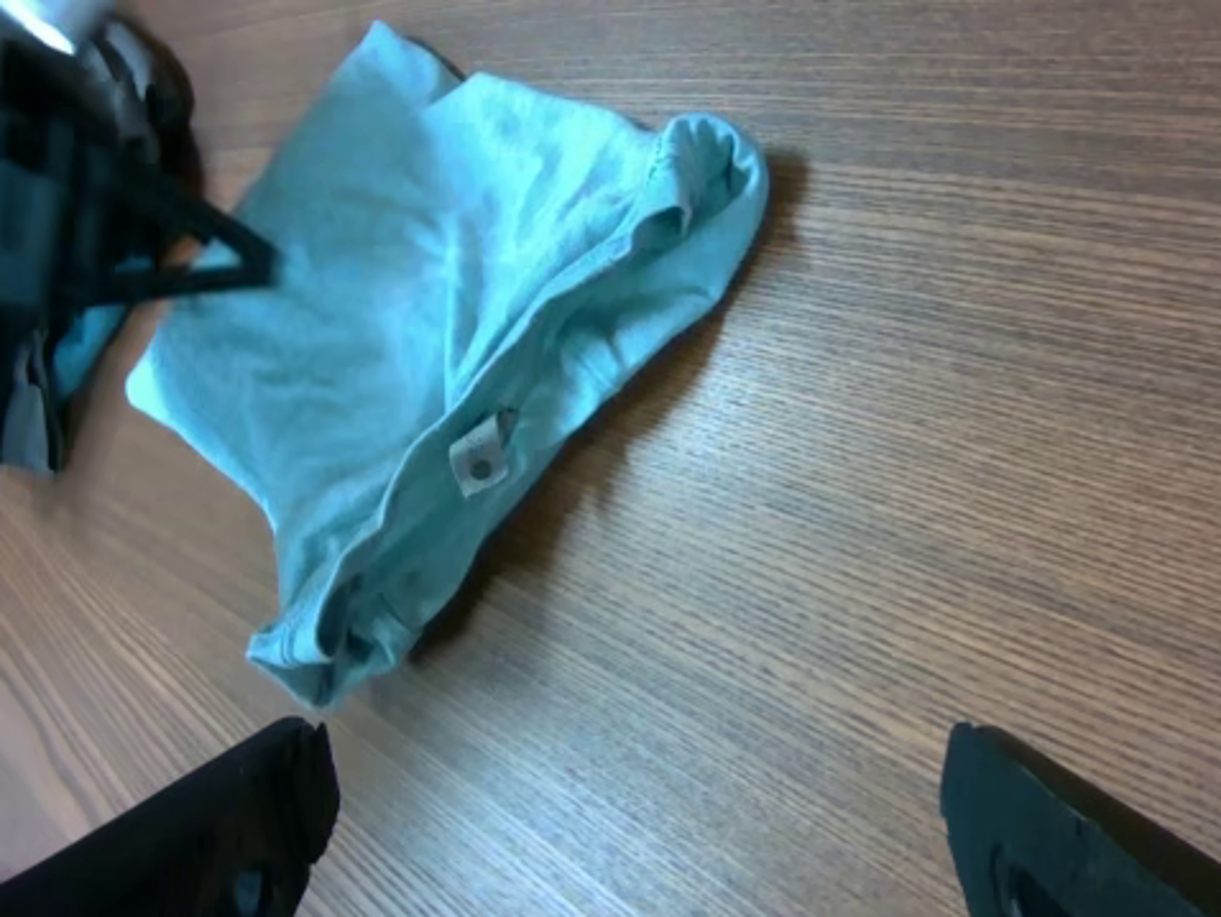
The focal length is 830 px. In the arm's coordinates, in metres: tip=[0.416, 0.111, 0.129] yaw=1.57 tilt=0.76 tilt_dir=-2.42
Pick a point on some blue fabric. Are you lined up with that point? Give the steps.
Blue fabric: at (512, 233)
Spot straight below the gripper: (931, 648)
Gap right in the image ≈ -0.140 m
Gap up in the image ≈ 0.136 m
Image right, in the arm's axes = (cos(yaw), sin(yaw)) = (cos(1.57), sin(1.57)) = (0.001, 1.000)
Image up, in the arm's axes = (-sin(yaw), cos(yaw)) = (-1.000, 0.001)
Move = gap right × image right + gap up × image up = -0.140 × (0.001, 1.000) + 0.136 × (-1.000, 0.001) = (-0.136, -0.140) m
Goal = tip + move = (0.416, 0.111) + (-0.136, -0.140) = (0.280, -0.029) m
Length of the move = √((-0.136)² + (-0.140)²) = 0.195 m
Lined up (within 0.02 m)? 0.195 ≥ 0.02, so no
